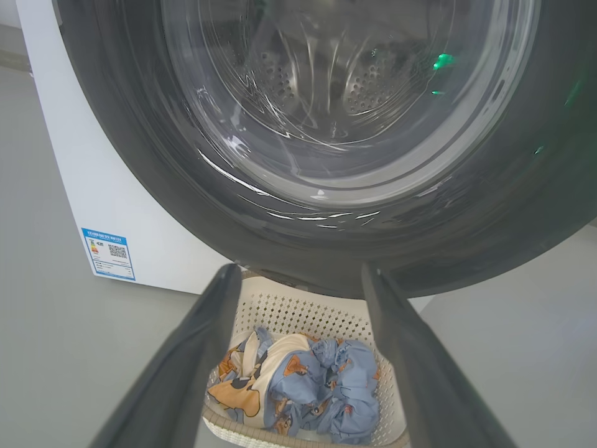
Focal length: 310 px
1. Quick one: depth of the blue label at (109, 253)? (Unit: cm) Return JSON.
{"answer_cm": 49.1}
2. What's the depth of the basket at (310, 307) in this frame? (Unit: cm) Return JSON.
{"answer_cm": 51.9}
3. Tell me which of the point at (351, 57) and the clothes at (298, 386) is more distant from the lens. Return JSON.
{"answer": "clothes at (298, 386)"}
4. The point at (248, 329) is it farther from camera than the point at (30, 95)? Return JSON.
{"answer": false}
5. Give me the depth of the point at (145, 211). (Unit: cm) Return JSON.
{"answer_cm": 42.9}
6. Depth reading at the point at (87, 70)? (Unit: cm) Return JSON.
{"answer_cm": 27.8}
